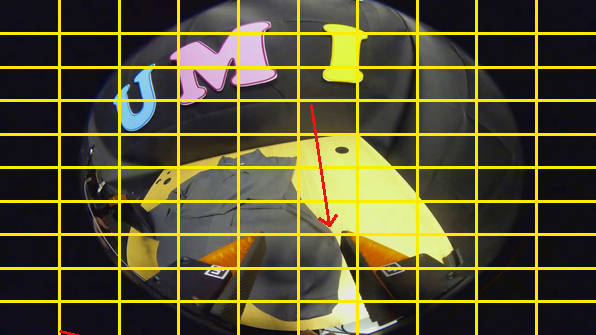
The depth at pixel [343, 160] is 19.7 inches.
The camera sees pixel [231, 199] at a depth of 15.3 inches.
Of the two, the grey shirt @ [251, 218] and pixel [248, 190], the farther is pixel [248, 190].
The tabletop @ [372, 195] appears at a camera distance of 14.2 inches.
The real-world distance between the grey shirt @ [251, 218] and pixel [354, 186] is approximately 11.5 inches.
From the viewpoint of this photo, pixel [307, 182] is 17.2 inches away.
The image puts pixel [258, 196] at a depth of 15.3 inches.
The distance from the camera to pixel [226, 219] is 13.6 inches.
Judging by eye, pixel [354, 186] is 15.7 inches from the camera.
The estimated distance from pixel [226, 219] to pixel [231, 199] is 2.7 inches.
